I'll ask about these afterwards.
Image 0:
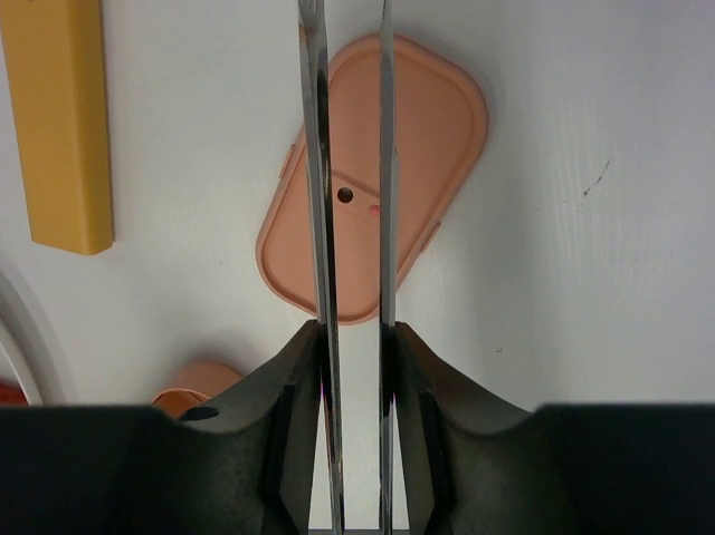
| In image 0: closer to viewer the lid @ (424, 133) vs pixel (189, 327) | The lid @ (424, 133). |
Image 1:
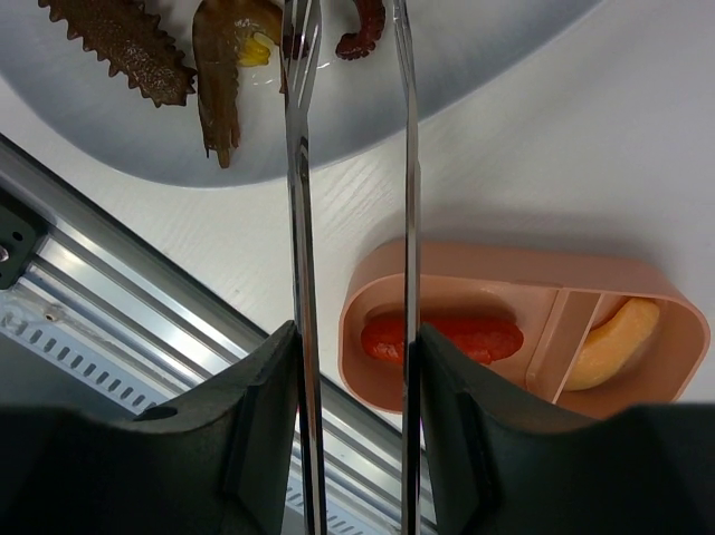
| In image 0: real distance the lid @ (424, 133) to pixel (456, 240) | 2.8 inches. |
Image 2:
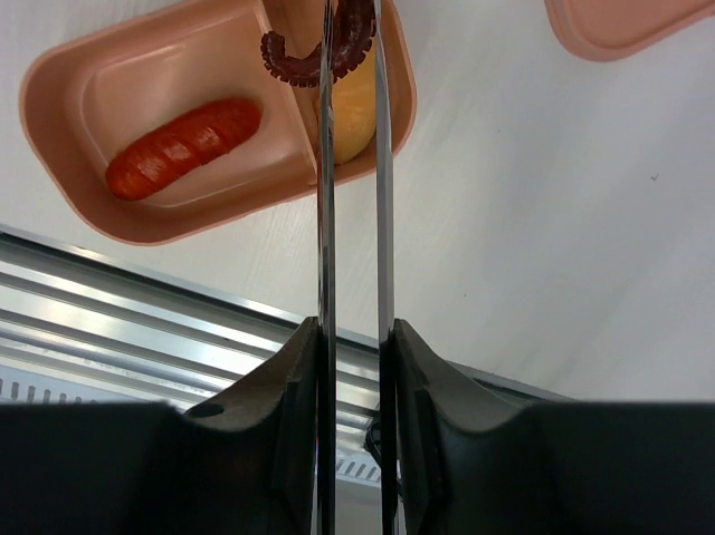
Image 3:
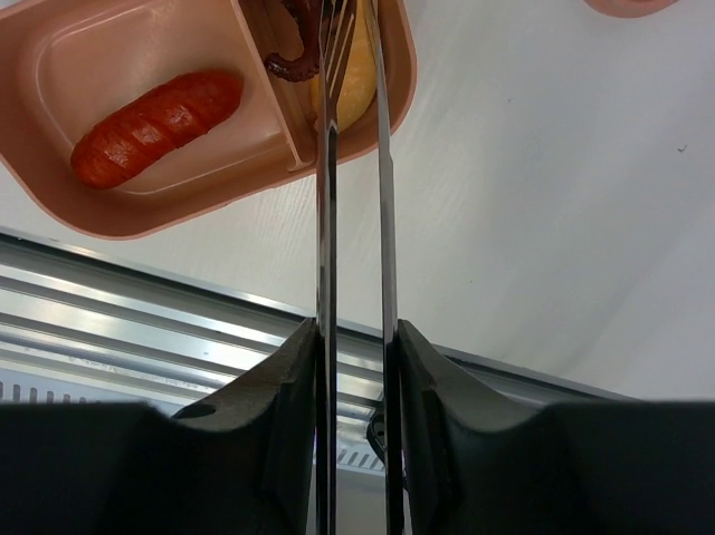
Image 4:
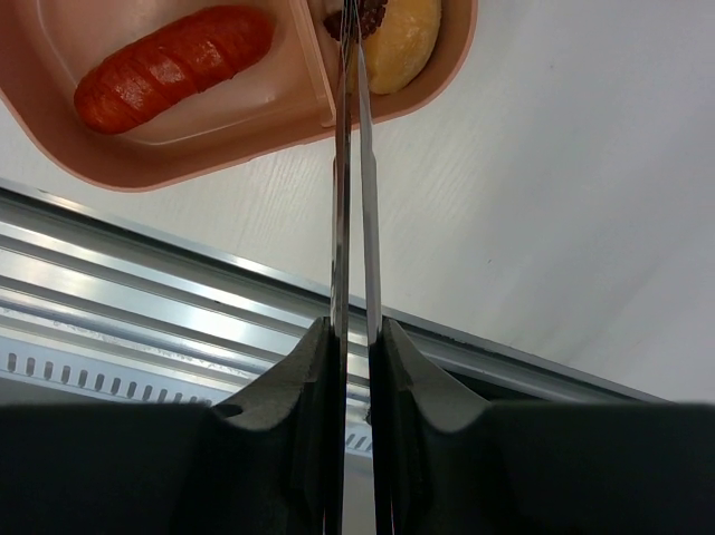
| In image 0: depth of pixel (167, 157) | 11.6 inches. |
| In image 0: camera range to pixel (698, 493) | 1.2 inches. |
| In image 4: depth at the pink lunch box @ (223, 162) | 7.5 inches. |
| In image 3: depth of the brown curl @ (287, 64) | 6.9 inches. |
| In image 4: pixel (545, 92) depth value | 9.0 inches. |
